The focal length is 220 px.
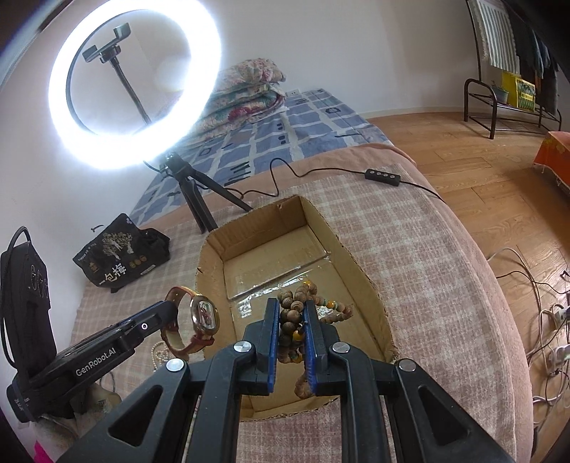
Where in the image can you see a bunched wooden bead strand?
[293,316]

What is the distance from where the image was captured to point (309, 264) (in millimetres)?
300

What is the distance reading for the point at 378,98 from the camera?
4.039ft

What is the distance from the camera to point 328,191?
395 millimetres

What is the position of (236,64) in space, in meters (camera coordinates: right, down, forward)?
(-0.236, -0.853, 0.737)

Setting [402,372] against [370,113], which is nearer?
[402,372]

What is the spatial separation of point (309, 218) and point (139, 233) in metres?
0.32

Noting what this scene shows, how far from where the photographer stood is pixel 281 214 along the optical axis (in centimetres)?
32.9

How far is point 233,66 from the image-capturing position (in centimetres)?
73.7

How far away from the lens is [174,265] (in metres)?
0.41

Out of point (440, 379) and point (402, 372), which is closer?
point (402, 372)

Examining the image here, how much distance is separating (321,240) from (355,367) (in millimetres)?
246

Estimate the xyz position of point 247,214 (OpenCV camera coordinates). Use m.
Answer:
(-0.058, -0.048, 0.320)

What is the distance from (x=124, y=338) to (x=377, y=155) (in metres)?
0.52

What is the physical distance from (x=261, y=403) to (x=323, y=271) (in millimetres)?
184

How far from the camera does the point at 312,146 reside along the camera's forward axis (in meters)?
0.56

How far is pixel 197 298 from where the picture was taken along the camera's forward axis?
0.16 m

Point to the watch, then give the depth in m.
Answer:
(202, 316), 0.157 m

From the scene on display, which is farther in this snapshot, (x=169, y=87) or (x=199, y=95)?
(x=169, y=87)
